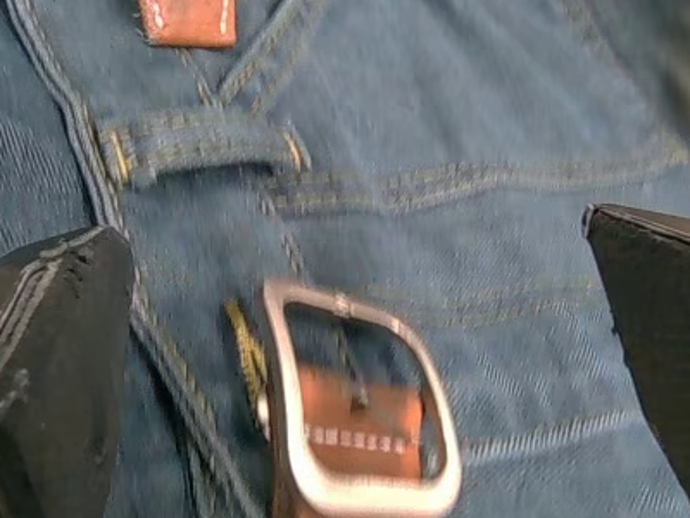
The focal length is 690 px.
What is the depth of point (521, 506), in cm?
14.1
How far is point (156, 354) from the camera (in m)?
0.123
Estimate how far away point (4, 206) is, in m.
0.129
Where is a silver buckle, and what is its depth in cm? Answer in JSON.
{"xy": [335, 494], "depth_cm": 11.5}
